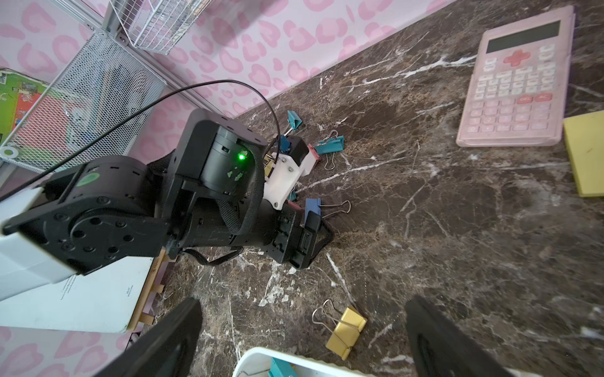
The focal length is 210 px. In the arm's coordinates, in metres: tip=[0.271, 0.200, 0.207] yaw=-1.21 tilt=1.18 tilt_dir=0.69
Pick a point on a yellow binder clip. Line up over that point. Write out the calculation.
Yellow binder clip: pixel (351, 324)
Where the gripper would land: (416, 331)
Gap right in the picture ~ -0.066 m
Gap up in the picture ~ 0.008 m
Picture right, in the arm's axes = (cos(yaw), sin(yaw)) = (cos(-1.21), sin(-1.21)) = (0.353, -0.936)
Picture up, in the arm's axes = (-sin(yaw), cos(yaw)) = (0.936, 0.353)
Move = gap right * picture right + gap up * picture up = -0.066 * (0.353, -0.936) + 0.008 * (0.936, 0.353) = (-0.016, 0.065) m
New position = tip + move = (0.271, 0.200) + (-0.016, 0.065) = (0.255, 0.265) m
Distance to move = sqrt((-0.016)**2 + 0.065**2) = 0.067 m
Already lined up (within 0.02 m)? 0.067 >= 0.02, so no
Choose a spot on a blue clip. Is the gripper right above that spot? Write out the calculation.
Blue clip: pixel (330, 145)
Where the gripper would land: (416, 331)
Gap right in the picture ~ -0.062 m
Gap up in the picture ~ 0.267 m
Picture right, in the arm's axes = (cos(yaw), sin(yaw)) = (cos(-1.21), sin(-1.21)) = (0.353, -0.936)
Picture up, in the arm's axes = (-sin(yaw), cos(yaw)) = (0.936, 0.353)
Move = gap right * picture right + gap up * picture up = -0.062 * (0.353, -0.936) + 0.267 * (0.936, 0.353) = (0.228, 0.152) m
New position = tip + move = (0.271, 0.200) + (0.228, 0.152) = (0.499, 0.352) m
Distance to move = sqrt(0.228**2 + 0.152**2) = 0.274 m
Lined up (within 0.02 m)? 0.274 >= 0.02, so no
